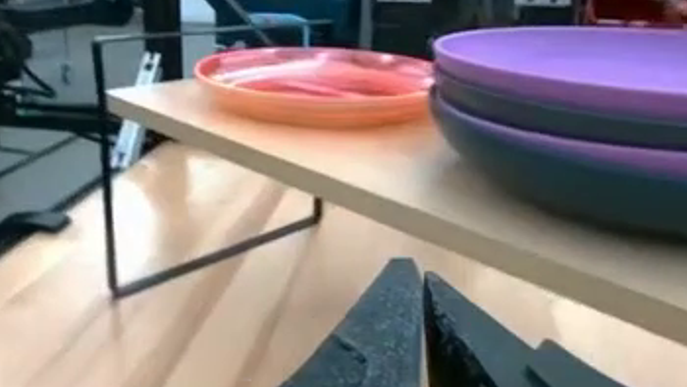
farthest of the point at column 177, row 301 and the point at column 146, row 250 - The point at column 146, row 250.
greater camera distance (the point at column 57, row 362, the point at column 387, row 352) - The point at column 57, row 362.
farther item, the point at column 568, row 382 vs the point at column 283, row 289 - The point at column 283, row 289.
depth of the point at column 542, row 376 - 6.6 centimetres.
